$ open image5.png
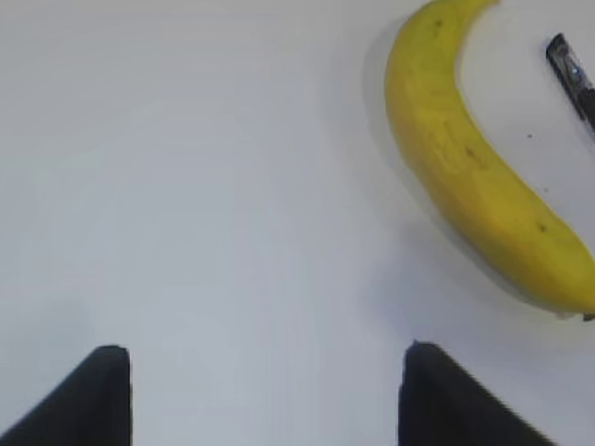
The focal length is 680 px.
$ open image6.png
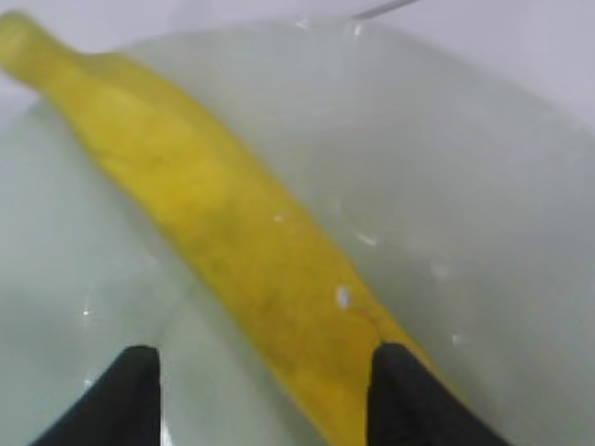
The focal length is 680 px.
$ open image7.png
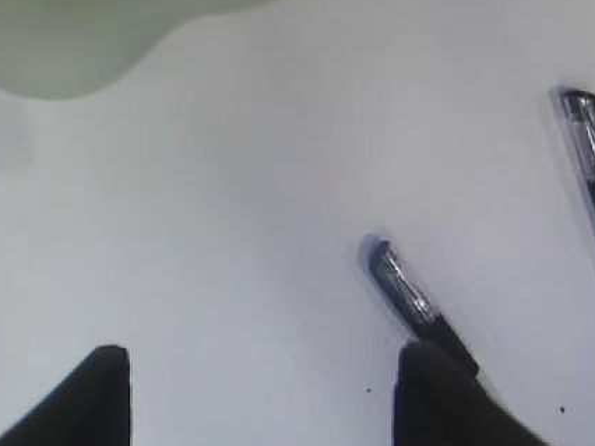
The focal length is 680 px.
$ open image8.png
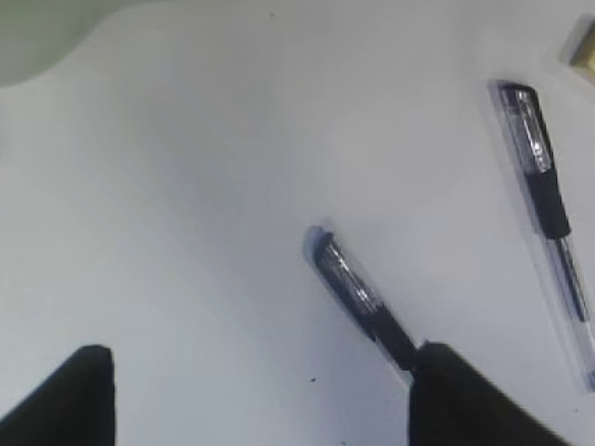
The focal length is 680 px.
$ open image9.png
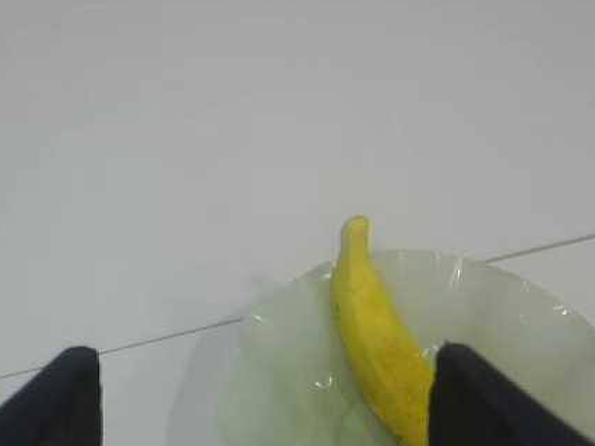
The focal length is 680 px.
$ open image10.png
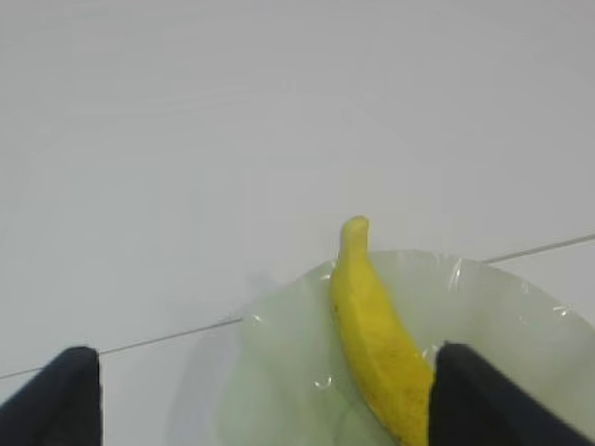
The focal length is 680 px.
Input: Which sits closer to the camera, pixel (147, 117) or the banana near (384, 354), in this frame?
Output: the banana near (384, 354)
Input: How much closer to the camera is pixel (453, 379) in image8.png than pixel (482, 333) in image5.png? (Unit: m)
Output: 0.255 meters
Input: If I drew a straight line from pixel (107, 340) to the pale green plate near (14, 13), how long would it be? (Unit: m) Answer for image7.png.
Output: roughly 0.121 meters
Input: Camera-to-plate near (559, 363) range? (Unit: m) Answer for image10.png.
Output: roughly 0.404 meters
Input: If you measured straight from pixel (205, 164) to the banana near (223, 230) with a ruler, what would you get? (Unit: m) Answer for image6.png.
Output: roughly 0.020 meters
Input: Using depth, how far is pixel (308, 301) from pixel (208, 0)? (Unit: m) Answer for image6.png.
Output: roughly 0.151 meters
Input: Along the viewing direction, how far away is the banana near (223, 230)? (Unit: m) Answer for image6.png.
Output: roughly 0.197 meters
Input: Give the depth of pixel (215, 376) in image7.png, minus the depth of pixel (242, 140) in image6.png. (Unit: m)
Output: 0.049 meters
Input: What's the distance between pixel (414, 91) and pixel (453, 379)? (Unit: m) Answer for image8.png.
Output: roughly 0.185 meters
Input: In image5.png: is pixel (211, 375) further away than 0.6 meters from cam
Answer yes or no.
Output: no
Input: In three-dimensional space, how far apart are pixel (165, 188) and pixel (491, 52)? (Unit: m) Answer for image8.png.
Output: roughly 0.139 meters
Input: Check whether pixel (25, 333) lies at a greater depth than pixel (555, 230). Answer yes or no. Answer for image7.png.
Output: no
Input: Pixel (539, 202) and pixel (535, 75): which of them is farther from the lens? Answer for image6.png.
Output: pixel (535, 75)
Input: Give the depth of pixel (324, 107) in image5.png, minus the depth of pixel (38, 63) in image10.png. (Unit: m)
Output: -0.315 meters
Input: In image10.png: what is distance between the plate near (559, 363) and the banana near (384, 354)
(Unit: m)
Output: roughly 0.098 meters
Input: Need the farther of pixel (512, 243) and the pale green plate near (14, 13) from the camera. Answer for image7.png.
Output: pixel (512, 243)
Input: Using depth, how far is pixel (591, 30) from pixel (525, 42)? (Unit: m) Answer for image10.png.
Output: roughly 0.082 meters
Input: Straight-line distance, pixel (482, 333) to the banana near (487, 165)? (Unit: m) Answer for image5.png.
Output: roughly 0.085 meters
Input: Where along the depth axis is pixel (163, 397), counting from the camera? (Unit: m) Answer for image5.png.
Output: roughly 0.350 meters
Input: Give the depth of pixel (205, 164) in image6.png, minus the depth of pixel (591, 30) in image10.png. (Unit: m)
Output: -0.591 meters
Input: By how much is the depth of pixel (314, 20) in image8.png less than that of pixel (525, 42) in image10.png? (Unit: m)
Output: 0.511 meters
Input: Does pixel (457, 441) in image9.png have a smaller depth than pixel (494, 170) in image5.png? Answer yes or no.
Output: yes
